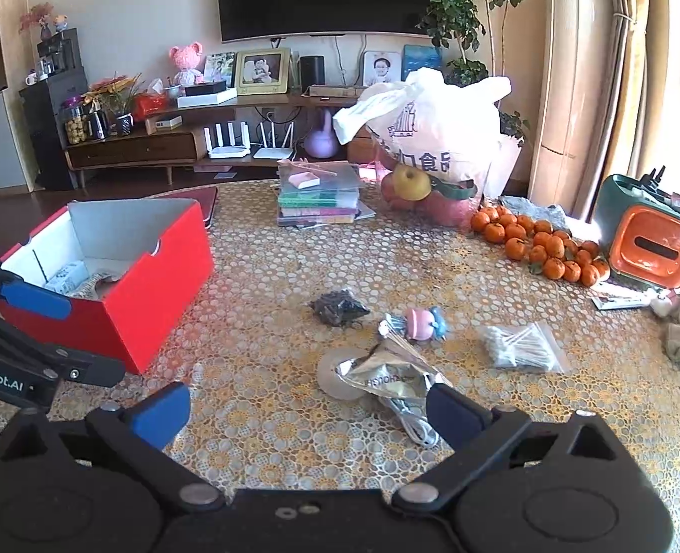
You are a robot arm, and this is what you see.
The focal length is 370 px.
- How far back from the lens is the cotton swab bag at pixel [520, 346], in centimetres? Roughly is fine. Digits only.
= 37
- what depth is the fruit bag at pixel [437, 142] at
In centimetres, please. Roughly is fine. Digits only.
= 51
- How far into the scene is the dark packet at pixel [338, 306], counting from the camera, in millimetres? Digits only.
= 413
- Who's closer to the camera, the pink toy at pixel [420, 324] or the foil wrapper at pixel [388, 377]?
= foil wrapper
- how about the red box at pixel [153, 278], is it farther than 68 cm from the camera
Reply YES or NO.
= NO
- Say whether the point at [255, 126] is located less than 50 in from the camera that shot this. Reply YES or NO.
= NO
